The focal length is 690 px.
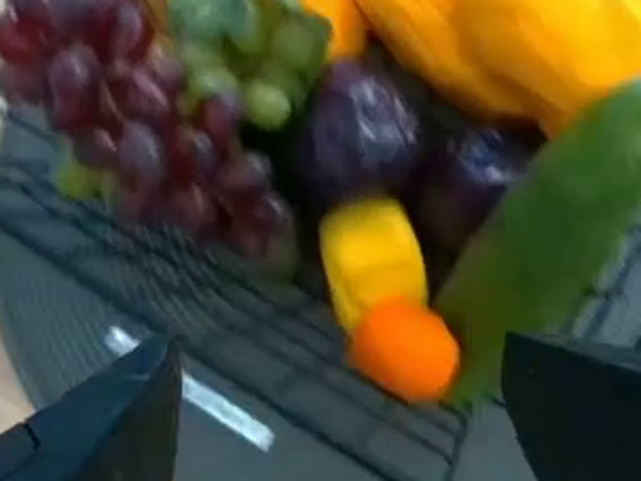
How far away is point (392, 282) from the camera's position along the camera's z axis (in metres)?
0.276

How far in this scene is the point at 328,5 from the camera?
308 millimetres

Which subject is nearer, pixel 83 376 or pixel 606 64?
pixel 606 64

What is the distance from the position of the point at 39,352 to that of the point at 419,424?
19.9 cm

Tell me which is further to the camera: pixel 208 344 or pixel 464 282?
pixel 208 344

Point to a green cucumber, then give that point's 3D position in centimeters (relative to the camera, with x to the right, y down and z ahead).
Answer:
(563,223), at (7.9, -0.5, 22.7)

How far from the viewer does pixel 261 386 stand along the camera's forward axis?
330 millimetres

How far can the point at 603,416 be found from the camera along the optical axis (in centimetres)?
8.0

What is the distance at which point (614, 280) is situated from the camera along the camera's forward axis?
31.4 centimetres

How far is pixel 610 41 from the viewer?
0.248 meters

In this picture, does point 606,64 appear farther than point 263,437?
No

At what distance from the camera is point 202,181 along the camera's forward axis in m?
0.253

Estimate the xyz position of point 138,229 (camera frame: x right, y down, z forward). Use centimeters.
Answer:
(-9.6, -0.6, 35.4)

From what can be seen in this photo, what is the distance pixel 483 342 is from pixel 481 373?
0.016 metres

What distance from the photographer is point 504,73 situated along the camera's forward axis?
26.7 centimetres

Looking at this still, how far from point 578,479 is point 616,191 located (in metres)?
0.145

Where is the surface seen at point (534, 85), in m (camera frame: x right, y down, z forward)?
(0.079, -0.058, 0.261)

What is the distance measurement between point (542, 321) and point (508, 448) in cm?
8.6
